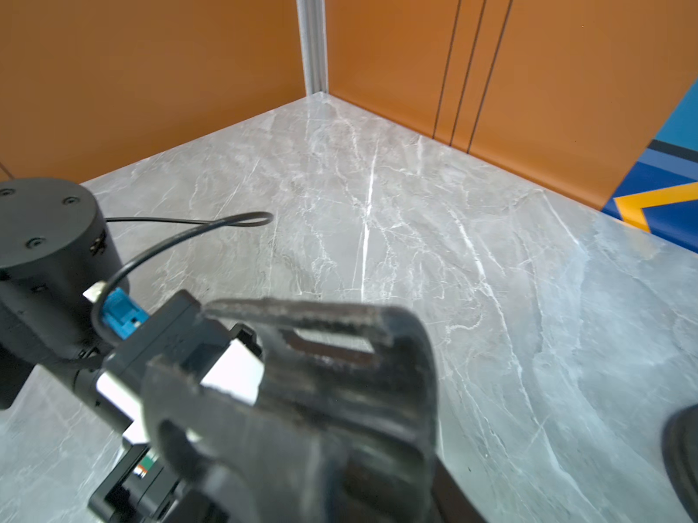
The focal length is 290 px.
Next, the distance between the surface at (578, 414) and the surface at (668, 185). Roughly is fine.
about 30 centimetres
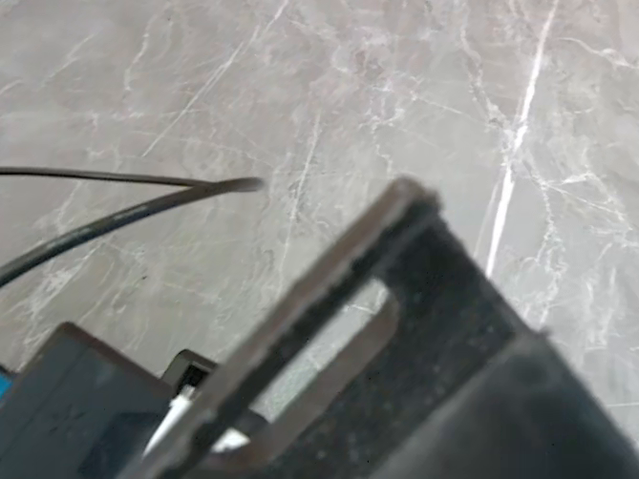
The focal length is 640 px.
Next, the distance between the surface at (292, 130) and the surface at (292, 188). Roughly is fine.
about 5 centimetres
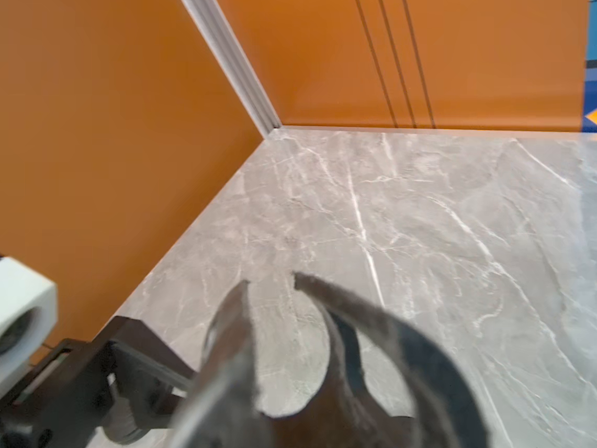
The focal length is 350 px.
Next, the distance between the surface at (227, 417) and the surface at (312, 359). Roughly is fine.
about 17 centimetres
